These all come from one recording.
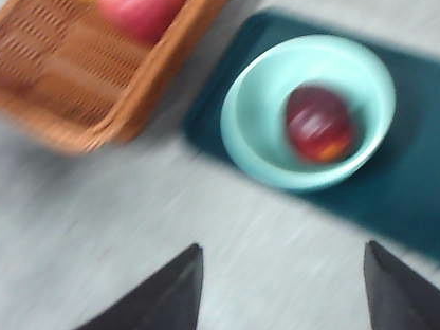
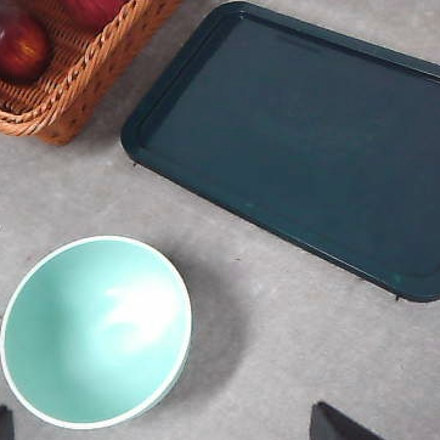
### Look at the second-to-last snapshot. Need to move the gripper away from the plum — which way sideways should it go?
left

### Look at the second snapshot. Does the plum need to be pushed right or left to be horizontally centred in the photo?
right

